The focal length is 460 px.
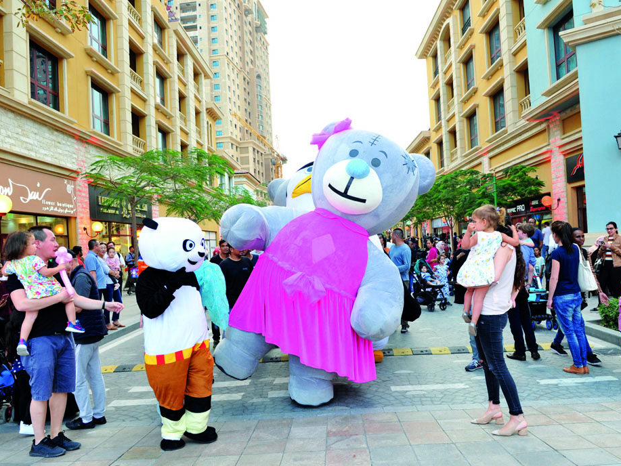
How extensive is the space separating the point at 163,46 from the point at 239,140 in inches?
1971

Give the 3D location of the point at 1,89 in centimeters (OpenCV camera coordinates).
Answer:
(-882, -409, 1343)

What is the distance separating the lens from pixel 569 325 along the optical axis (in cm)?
537

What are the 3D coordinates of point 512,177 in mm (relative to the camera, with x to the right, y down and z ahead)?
(7920, -2189, 17716)

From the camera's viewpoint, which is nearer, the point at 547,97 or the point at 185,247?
the point at 185,247

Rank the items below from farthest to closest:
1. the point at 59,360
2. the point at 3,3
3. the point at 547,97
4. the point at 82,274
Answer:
the point at 547,97 → the point at 3,3 → the point at 82,274 → the point at 59,360

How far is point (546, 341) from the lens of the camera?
7.10 m

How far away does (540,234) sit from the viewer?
11.7 meters

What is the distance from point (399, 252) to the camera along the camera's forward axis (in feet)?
28.1

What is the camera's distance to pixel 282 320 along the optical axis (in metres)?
4.39

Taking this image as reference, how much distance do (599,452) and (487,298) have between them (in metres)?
1.32

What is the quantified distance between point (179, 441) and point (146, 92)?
2422 cm

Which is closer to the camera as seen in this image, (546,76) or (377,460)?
(377,460)

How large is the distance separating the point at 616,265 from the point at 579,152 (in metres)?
7.66

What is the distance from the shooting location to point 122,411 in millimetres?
4933

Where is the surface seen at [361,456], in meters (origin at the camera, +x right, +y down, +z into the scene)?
(0.39, 1.66, 3.41)

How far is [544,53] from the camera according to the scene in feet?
55.8

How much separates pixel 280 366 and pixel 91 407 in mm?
2474

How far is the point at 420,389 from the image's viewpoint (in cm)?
507

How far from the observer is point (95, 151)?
1944 cm

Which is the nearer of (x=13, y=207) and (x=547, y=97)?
(x=13, y=207)

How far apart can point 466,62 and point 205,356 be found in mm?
29039

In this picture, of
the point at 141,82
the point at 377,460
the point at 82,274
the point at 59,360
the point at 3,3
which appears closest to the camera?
the point at 377,460
